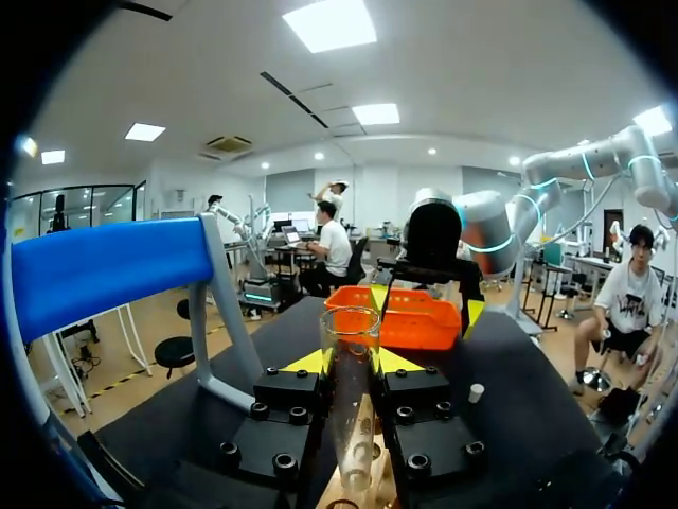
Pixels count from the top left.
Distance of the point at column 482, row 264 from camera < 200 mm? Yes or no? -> no
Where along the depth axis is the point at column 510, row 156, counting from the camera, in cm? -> Its depth is about 327.1 cm.
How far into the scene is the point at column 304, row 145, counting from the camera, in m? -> Maybe 3.700 m.
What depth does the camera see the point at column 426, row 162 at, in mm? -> The camera is 4674 mm from the point at column 426, row 162.
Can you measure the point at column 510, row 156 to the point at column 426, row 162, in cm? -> ~200.6 cm
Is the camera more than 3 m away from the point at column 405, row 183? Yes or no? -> yes
